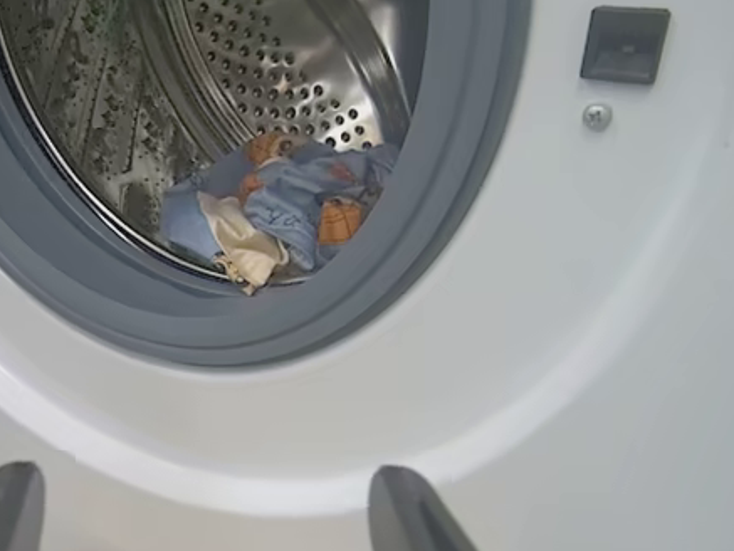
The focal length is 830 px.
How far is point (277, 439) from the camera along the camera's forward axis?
39.7cm

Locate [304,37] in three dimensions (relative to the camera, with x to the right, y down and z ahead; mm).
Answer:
(-48, -178, 640)

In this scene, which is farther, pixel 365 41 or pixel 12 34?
pixel 365 41

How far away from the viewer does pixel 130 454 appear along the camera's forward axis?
438mm

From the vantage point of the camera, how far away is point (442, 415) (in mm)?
351

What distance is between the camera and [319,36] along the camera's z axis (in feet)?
2.092

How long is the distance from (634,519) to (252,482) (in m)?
0.178

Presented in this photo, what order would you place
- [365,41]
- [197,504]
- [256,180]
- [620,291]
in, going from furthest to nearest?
[365,41] > [256,180] > [197,504] > [620,291]

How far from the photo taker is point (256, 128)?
2.247ft

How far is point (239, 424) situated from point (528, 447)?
5.77 inches

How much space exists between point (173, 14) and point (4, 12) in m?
0.220

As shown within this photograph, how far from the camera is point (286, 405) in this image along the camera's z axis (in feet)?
1.275

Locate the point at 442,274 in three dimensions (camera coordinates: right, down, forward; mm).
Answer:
(27, 0, 328)

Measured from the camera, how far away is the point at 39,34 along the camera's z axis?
55.1cm

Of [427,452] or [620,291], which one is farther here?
[427,452]

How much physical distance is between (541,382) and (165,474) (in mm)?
212

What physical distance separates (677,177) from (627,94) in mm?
29

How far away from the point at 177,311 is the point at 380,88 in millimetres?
300

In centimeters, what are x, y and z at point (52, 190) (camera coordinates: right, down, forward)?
(-17.9, -5.1, 45.5)

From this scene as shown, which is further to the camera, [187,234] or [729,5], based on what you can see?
[187,234]

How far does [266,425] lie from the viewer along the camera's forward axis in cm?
39.9

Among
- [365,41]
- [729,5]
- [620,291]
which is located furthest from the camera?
[365,41]

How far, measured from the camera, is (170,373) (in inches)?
16.20
